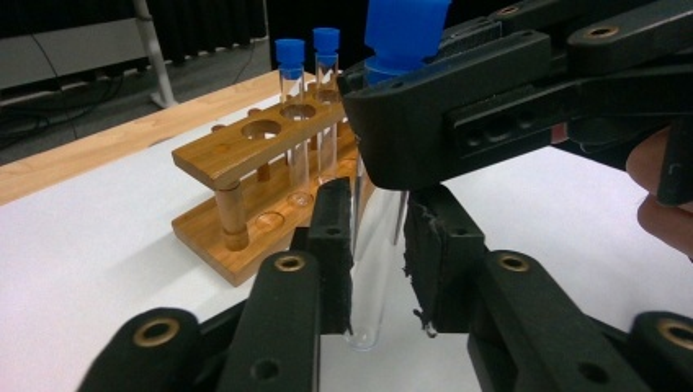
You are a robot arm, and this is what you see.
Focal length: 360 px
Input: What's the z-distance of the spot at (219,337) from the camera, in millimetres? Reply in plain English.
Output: Estimated at 64 millimetres.
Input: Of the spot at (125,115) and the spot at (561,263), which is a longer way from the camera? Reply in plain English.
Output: The spot at (125,115) is more distant.
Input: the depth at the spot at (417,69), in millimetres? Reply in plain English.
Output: 77 millimetres from the camera.
